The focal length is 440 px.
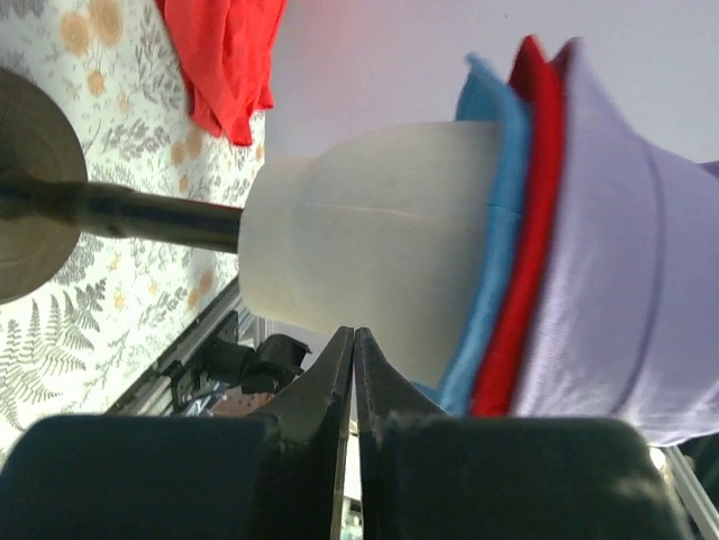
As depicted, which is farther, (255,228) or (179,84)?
(179,84)

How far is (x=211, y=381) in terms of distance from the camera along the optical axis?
68.1 centimetres

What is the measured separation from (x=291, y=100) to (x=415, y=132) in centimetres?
69.0

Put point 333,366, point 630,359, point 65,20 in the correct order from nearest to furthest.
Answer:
point 333,366 < point 630,359 < point 65,20

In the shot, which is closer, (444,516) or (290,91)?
(444,516)

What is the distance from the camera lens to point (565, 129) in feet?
0.47

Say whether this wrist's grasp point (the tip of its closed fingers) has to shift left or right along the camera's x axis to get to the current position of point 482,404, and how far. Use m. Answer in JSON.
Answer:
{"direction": "right", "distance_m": 0.043}

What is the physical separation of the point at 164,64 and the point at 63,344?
30.1cm

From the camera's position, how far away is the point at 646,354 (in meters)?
0.16

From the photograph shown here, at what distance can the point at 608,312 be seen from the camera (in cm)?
15.3

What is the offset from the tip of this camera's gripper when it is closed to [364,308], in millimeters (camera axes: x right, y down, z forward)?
(4, -6, 25)

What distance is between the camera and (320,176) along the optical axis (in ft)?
0.58

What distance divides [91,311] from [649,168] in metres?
0.45

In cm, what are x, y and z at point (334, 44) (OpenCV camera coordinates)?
(-5.0, -39.6, 74.2)

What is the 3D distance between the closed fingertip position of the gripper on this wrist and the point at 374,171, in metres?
0.06

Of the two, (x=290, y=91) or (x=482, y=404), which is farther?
(x=290, y=91)

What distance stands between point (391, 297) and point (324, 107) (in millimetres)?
703

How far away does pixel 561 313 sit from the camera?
144mm

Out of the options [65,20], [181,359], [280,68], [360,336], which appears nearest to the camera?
[360,336]

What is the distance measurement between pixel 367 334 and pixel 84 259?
36.8cm

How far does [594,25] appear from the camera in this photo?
664 mm

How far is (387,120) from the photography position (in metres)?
0.78

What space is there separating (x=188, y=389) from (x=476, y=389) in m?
0.57

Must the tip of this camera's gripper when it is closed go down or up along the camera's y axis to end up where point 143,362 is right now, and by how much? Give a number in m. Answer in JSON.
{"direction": "down", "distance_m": 0.084}

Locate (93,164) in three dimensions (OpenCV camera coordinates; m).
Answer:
(-0.240, -0.099, 0.385)

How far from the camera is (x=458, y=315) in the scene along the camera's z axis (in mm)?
155

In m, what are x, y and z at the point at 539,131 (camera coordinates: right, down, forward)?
(0.057, -0.047, 0.141)
